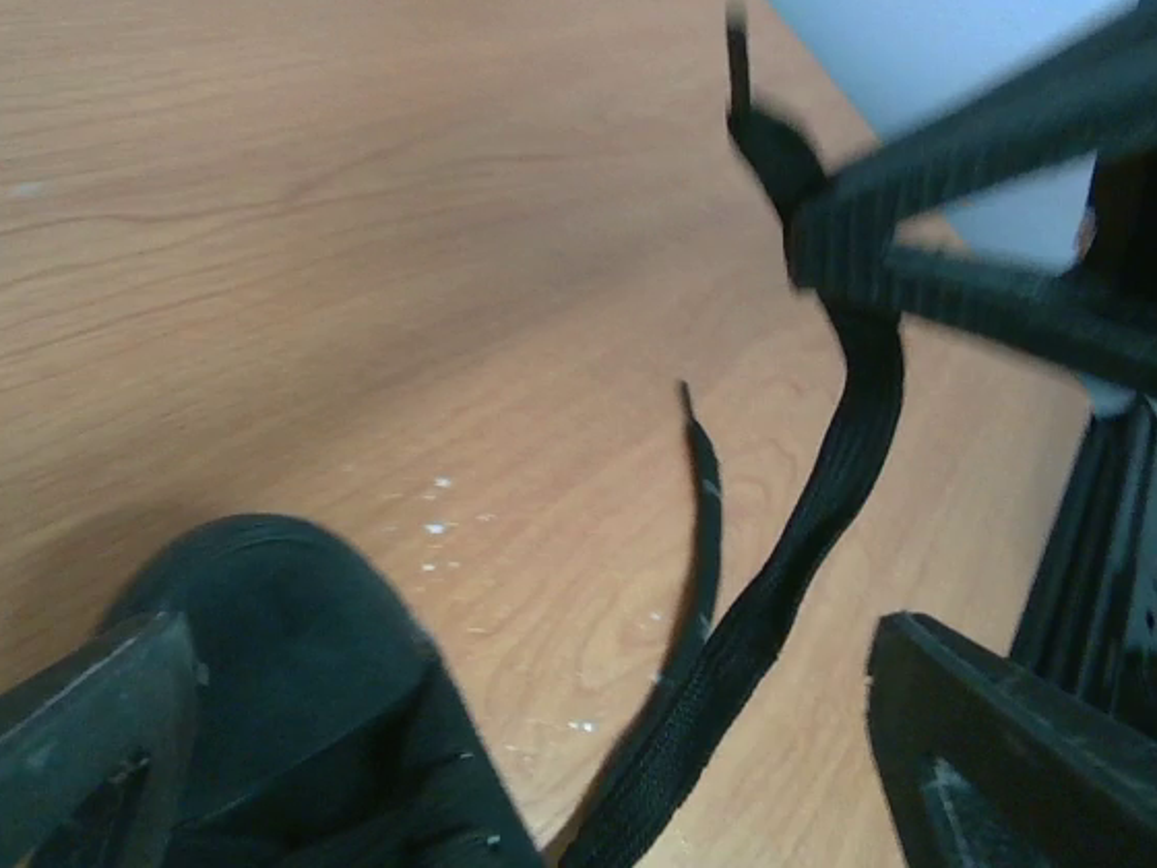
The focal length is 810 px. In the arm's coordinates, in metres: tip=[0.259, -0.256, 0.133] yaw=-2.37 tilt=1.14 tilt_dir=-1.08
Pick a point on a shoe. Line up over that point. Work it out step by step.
Shoe: at (337, 749)
Going straight down, the gripper lands at: (309, 773)
Error right in the image: about 0.004 m
Error up in the image: about 0.004 m
Image right, in the arm's axes = (cos(yaw), sin(yaw)) = (cos(-2.37), sin(-2.37)) = (-0.717, -0.697)
Image up, in the arm's axes = (-sin(yaw), cos(yaw)) = (0.697, -0.717)
Move = error right * image right + error up * image up = 0.004 * (-0.717, -0.697) + 0.004 * (0.697, -0.717) = (0.000, -0.006) m
Target = tip + move = (0.259, -0.256) + (0.000, -0.006) = (0.259, -0.262) m
Distance to move = sqrt(0.000^2 + (-0.006)^2) = 0.006 m
Lined up already (within 0.02 m)? 0.006 < 0.02, so yes
